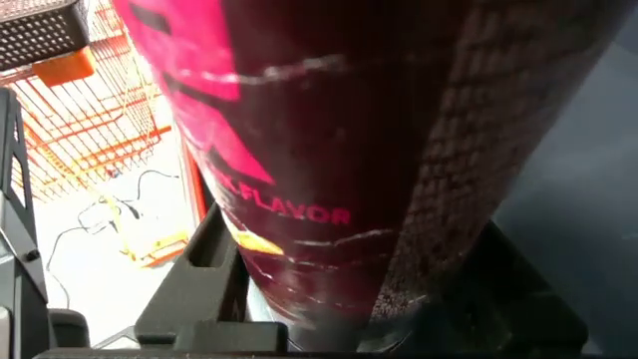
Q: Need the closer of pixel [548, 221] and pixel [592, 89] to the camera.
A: pixel [548, 221]
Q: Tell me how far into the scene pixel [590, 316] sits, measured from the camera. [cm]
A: 14.1 cm
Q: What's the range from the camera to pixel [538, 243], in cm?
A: 16.2 cm
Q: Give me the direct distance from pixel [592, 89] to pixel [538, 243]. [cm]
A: 13.2 cm
